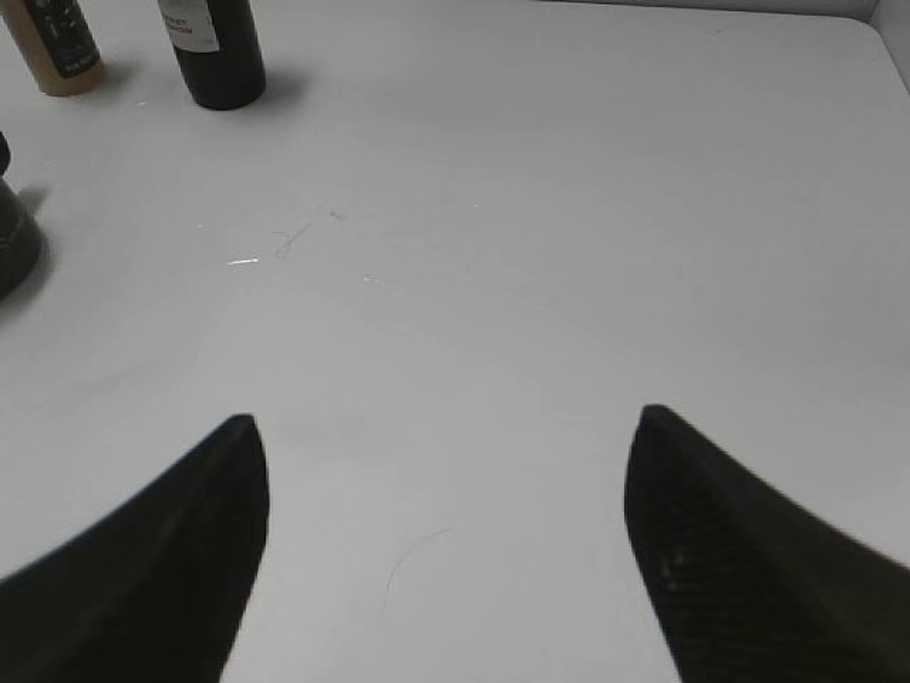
Input: What distance along the pointing axis separates the jaws from the black mug?
Output: about 0.30 m
Input: Horizontal alignment with the black mug requires moving which way, left or right?
Output: left
